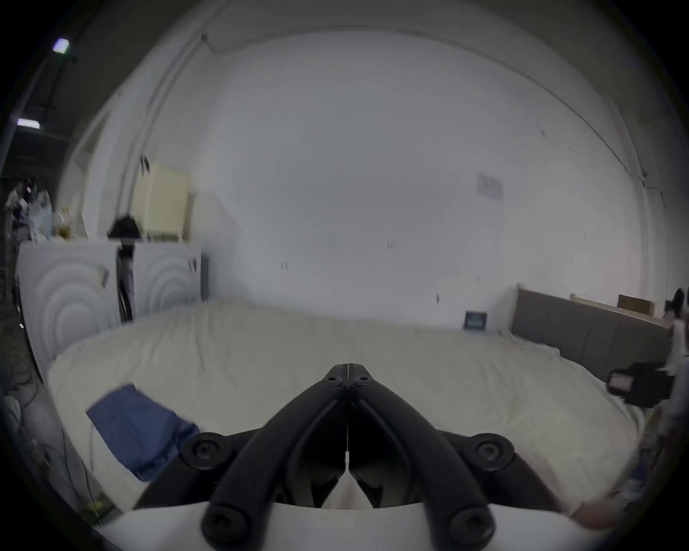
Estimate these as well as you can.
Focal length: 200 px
Does pixel (433, 187) appear closer to the camera than the bed near (410, 358) in this picture?
Answer: no
Say which is nearer to the lens: pixel (477, 352) or pixel (322, 226).
Answer: pixel (477, 352)
Find the depth of pixel (369, 362). (Unit: centimeters) Leave out the unit.
Answer: 71.5
what is distance of pixel (501, 207) to the camera
(Unit: centimeters) Leave out the unit.
Answer: 111.1
